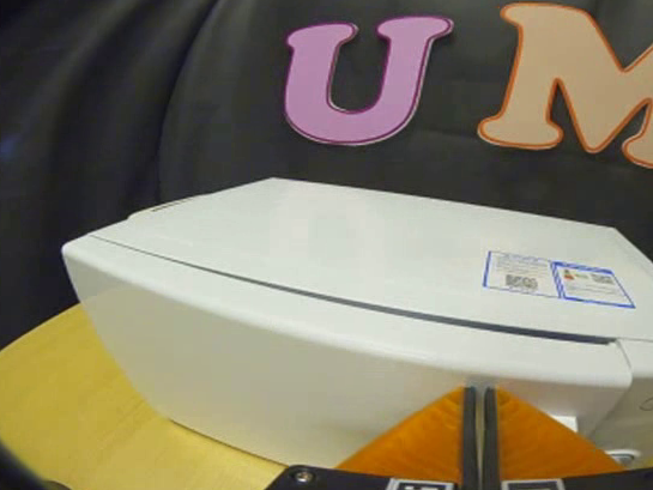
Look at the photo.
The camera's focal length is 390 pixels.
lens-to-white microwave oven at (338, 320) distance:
153 mm.
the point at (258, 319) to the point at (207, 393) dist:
94 mm.
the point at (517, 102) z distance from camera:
451 mm.
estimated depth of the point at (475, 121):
494 mm.
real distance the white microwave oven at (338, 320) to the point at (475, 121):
461 mm.
